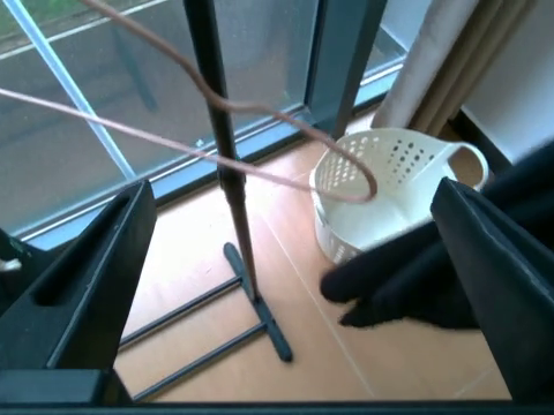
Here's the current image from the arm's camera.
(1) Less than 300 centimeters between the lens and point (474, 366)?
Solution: yep
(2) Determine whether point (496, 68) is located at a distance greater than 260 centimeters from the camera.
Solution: nope
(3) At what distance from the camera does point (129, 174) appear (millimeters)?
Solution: approximately 1267 millimeters
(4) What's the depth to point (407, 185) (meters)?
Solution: approximately 1.238 meters
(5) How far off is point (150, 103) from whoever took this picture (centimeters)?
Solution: approximately 106.2 centimeters
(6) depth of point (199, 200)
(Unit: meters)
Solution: approximately 1.358 meters
